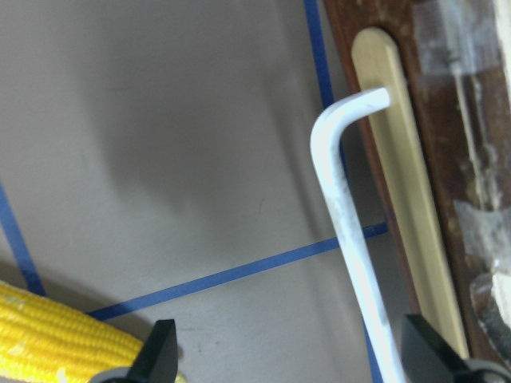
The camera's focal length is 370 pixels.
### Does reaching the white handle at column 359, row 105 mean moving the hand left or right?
Aligning the TCP with the white handle at column 359, row 105 requires a shift to the right.

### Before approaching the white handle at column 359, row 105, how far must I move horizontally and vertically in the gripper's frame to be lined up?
The in-plane displacement from the gripper axis to the white handle at column 359, row 105 amounts to 0.036 m right and 0.097 m up.

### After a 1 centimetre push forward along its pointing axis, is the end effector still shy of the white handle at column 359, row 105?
Yes

